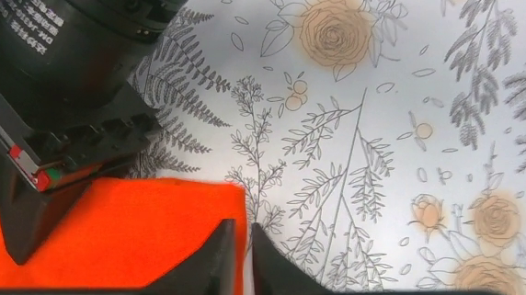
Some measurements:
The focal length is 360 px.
Question: How far to the side of the end effector does the orange cloth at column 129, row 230 lie? (Unit: inches) Round it.
Answer: left 2 inches

